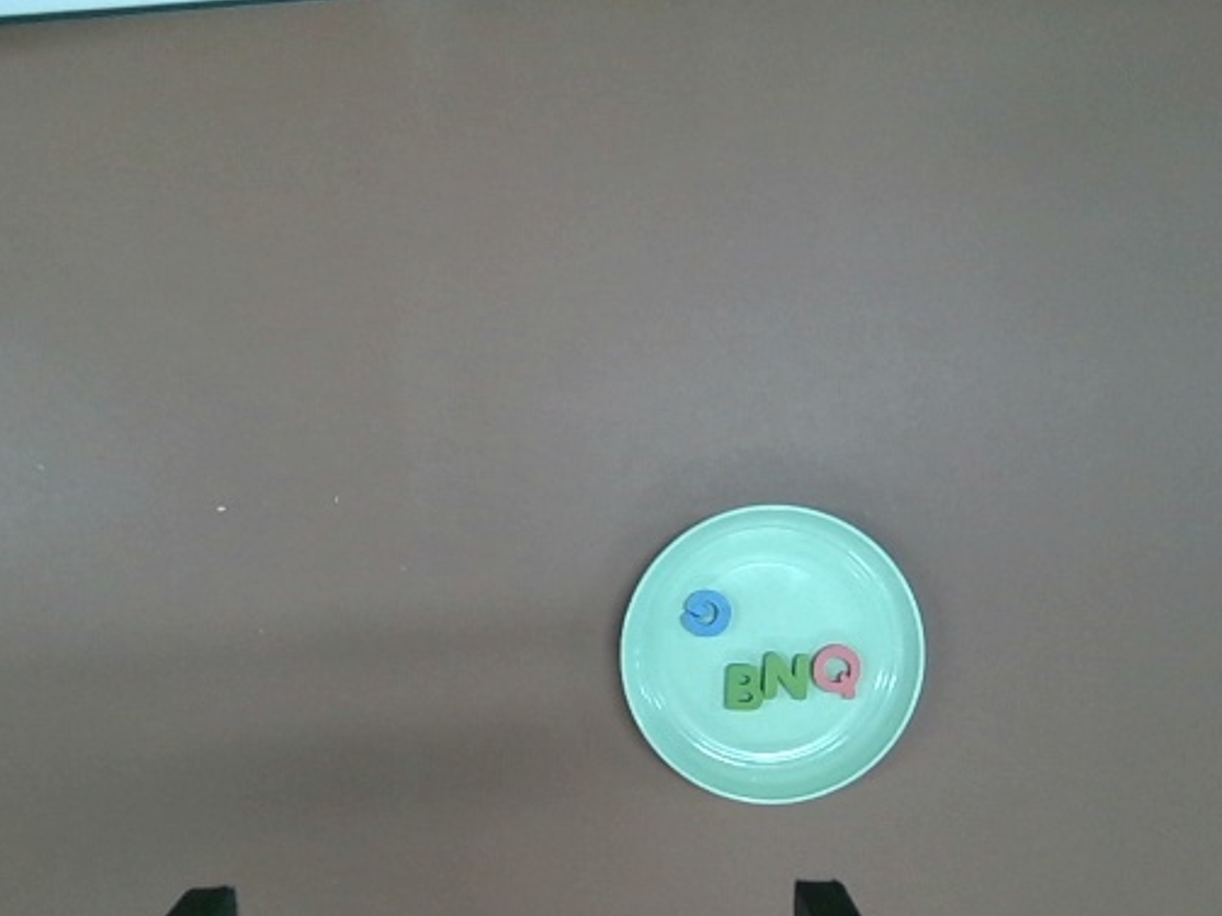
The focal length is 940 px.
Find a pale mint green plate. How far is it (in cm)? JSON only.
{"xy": [773, 754], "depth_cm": 63.4}
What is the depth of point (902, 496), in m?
0.626
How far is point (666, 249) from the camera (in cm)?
62.4
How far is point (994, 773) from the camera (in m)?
0.633
